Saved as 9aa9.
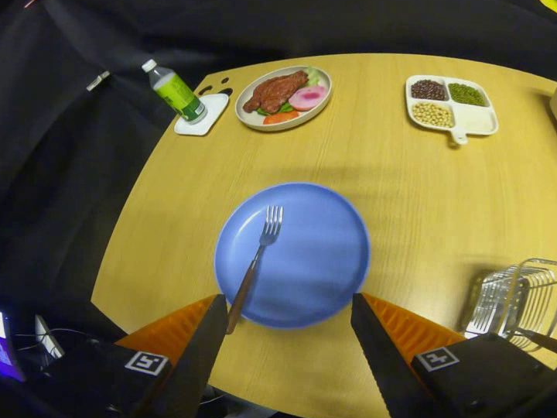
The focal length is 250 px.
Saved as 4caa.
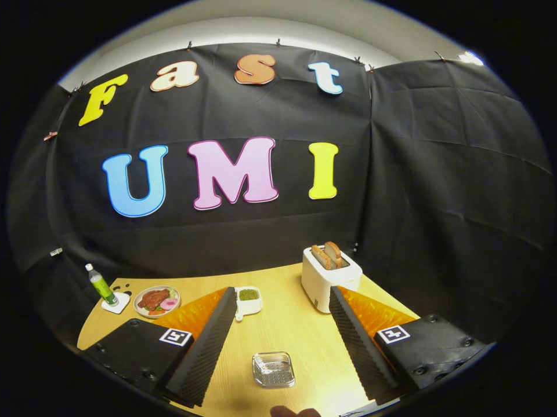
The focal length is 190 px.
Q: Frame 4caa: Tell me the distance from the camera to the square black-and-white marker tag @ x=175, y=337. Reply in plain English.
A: The depth of the square black-and-white marker tag @ x=175, y=337 is 6cm.
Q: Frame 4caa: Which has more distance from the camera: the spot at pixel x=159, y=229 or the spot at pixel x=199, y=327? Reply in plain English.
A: Checking the spot at pixel x=199, y=327 against the spot at pixel x=159, y=229, the farther from the camera turns out to be the spot at pixel x=159, y=229.
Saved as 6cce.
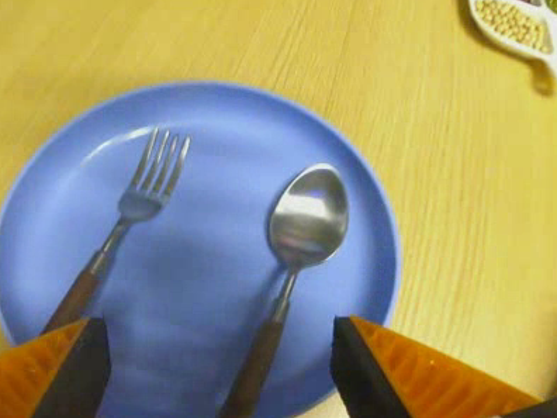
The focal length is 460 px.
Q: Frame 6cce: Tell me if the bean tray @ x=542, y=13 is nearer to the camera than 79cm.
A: Yes.
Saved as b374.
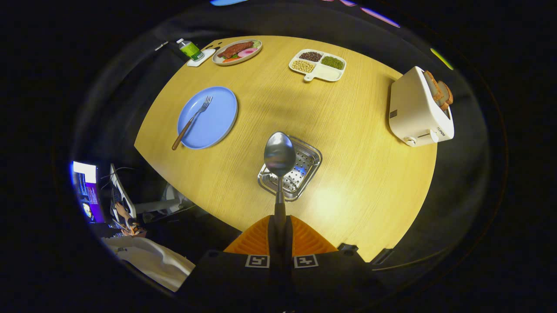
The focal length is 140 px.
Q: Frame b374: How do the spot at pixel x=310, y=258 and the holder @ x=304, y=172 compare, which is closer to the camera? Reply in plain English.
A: Out of the spot at pixel x=310, y=258 and the holder @ x=304, y=172, closest to the camera is the spot at pixel x=310, y=258.
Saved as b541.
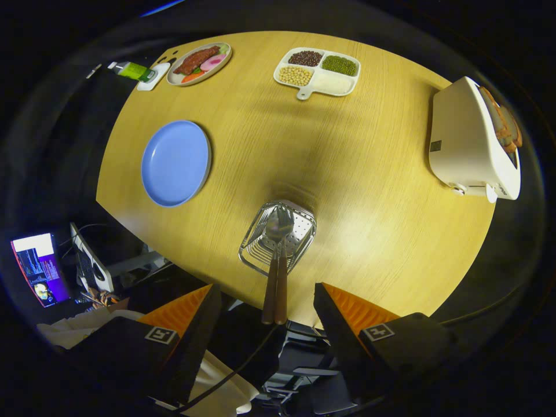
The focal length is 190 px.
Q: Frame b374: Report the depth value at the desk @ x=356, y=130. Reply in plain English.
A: The range from the camera to the desk @ x=356, y=130 is 31cm.
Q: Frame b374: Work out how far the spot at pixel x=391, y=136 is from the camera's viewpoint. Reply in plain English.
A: The distance between the camera and the spot at pixel x=391, y=136 comes out to 30cm.
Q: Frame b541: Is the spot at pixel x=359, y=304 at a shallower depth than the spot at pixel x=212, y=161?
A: Yes.
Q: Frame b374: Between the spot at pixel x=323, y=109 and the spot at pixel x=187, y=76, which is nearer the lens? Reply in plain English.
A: Of the spot at pixel x=187, y=76 and the spot at pixel x=323, y=109, the one in front from the camera's view is the spot at pixel x=323, y=109.
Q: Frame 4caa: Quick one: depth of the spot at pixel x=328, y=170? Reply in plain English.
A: The spot at pixel x=328, y=170 appears at a camera distance of 84cm.
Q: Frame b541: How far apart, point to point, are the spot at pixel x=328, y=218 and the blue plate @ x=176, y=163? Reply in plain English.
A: Between the spot at pixel x=328, y=218 and the blue plate @ x=176, y=163, the distance is 34cm.
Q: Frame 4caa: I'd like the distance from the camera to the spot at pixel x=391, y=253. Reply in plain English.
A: From where the picture was taken, the spot at pixel x=391, y=253 is about 86cm away.
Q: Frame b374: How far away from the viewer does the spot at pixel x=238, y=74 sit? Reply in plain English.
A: The distance from the camera to the spot at pixel x=238, y=74 is 36cm.
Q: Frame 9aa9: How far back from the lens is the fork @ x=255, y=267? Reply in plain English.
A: The fork @ x=255, y=267 appears at a camera distance of 31cm.
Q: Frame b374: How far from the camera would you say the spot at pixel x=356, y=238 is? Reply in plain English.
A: The estimated depth of the spot at pixel x=356, y=238 from the camera is 28cm.
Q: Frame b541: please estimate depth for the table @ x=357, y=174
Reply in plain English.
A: The distance between the lens and the table @ x=357, y=174 is 29cm.
